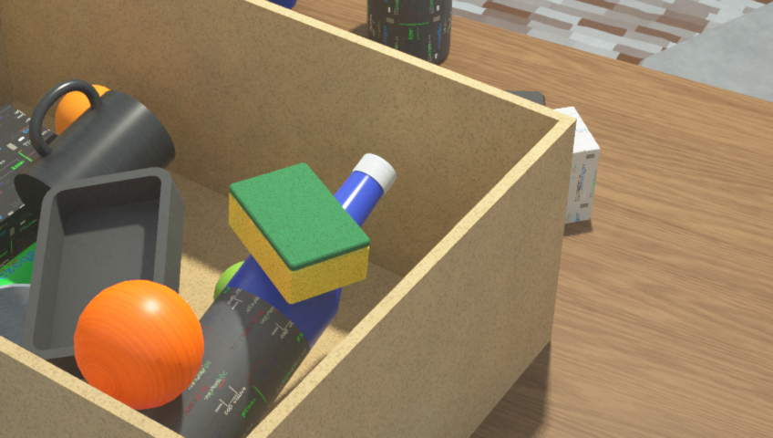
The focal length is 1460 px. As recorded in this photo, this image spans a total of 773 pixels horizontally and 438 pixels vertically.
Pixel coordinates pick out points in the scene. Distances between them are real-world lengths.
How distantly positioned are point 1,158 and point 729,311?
629 millimetres

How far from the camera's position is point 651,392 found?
1.143 m

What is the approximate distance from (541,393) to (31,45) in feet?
1.920

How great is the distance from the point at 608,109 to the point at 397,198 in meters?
0.334

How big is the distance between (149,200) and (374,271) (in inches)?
9.01

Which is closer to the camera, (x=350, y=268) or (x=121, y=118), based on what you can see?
(x=350, y=268)

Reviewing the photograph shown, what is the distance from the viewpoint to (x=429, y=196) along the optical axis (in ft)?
3.823

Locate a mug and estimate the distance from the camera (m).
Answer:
[91, 142], 1.147 m

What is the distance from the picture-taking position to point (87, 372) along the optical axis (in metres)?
0.924

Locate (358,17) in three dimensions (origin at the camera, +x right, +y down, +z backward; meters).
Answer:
(-0.030, -0.214, -1.557)

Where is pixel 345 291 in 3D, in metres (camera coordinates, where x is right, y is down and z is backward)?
(-0.034, 0.061, -1.224)

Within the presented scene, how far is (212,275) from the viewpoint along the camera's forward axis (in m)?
1.237

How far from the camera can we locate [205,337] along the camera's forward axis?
99.8cm

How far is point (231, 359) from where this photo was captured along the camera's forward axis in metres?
0.987

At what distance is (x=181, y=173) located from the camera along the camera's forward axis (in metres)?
1.338

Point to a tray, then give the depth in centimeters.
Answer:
(98, 251), 108.0 centimeters

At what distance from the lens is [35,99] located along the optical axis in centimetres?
140.8

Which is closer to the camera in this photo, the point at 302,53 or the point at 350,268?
the point at 350,268

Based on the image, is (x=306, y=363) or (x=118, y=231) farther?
(x=306, y=363)
